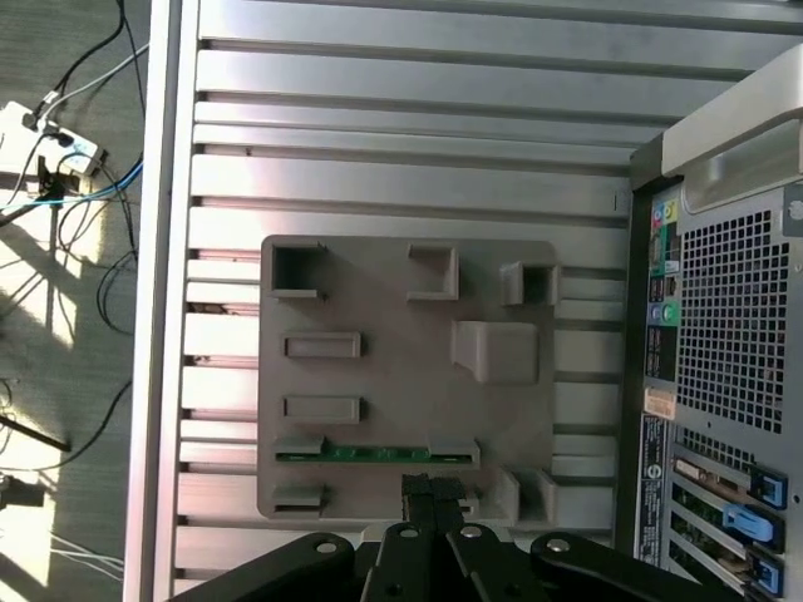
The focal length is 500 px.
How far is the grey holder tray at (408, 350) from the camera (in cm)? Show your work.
True size: about 21.6 cm
Edges: (260, 381), (553, 386)
Size in pixels = sqrt((553 - 260)^2 + (386 - 381)^2) = 293 px
Depth = focal length * true size / size in pixels = 500 * 21.6 / 293 = 36.9 cm
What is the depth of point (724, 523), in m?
0.254
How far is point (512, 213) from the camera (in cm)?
37.6
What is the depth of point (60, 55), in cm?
119.5
